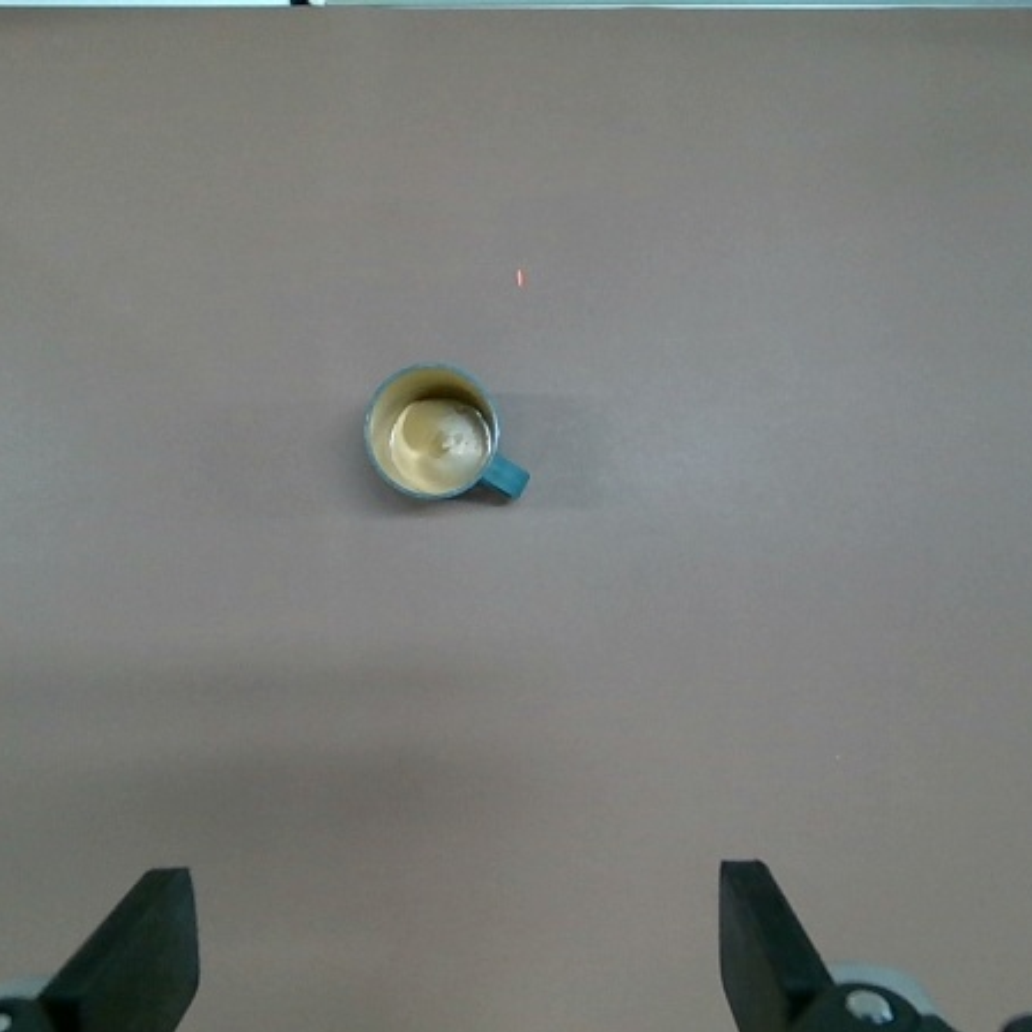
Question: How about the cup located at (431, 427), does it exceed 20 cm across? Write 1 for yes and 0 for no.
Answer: 0

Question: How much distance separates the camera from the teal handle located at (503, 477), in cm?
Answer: 61.6 cm

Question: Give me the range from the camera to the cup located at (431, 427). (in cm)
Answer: 63.6 cm

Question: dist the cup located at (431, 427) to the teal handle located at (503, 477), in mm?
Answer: 67 mm

